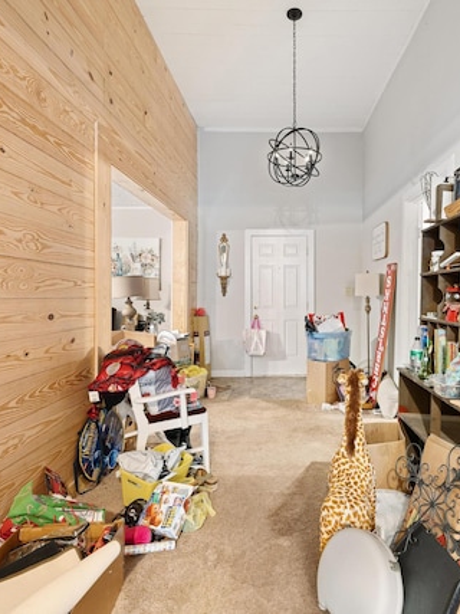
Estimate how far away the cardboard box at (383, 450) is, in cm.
200.6
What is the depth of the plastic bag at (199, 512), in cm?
200.4
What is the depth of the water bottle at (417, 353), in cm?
248.6
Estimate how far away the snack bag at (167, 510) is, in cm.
190.7
